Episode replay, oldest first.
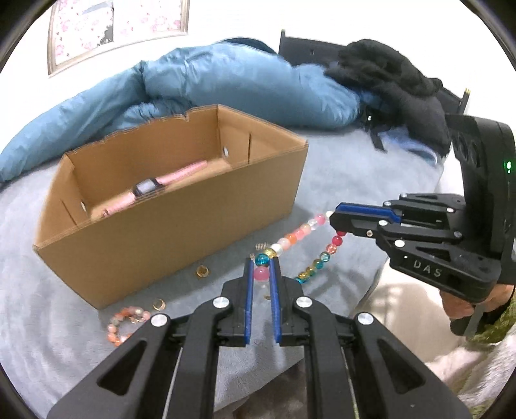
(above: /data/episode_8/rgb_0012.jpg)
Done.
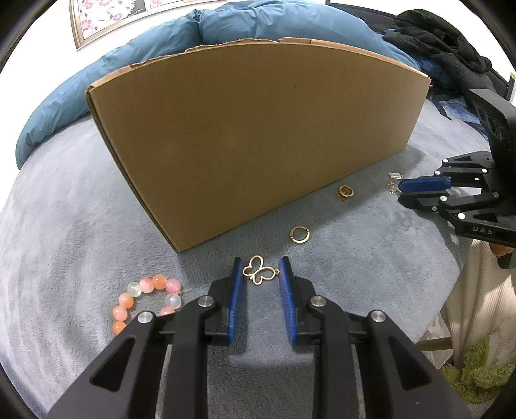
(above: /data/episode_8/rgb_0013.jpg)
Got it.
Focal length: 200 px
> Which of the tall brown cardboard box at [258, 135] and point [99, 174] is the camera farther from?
point [99, 174]
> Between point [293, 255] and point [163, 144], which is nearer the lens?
point [163, 144]
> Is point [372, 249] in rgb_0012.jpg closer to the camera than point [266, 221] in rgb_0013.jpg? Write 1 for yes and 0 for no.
0
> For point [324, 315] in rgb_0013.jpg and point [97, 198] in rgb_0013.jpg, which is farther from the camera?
point [97, 198] in rgb_0013.jpg
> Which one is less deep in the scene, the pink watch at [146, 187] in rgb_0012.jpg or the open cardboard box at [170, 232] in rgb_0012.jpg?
the open cardboard box
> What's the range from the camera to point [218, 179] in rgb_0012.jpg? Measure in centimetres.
16.4 cm
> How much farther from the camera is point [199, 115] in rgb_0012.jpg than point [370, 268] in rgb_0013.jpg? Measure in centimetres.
20.9 cm
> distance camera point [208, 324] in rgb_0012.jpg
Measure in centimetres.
6.4 cm
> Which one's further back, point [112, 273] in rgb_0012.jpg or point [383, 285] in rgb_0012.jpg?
point [383, 285] in rgb_0012.jpg
